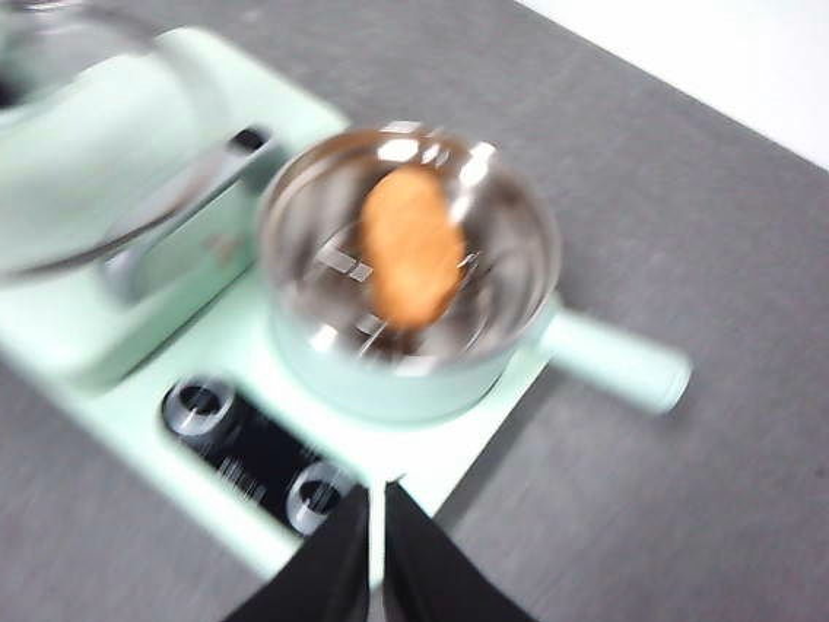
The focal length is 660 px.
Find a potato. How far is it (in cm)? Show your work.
Location: (409, 243)
Edge pixels: (362, 257), (463, 237)
Size in pixels = √((463 − 362)² + (257 − 237)²) = 103 px
Actual size ≈ 5.5 cm
Depth = focal length × actual size / size in pixels = 660 × 5.5 / 103 = 35.2 cm
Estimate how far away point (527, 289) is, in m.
0.359
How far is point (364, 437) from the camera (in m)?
0.379
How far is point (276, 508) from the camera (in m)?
0.352
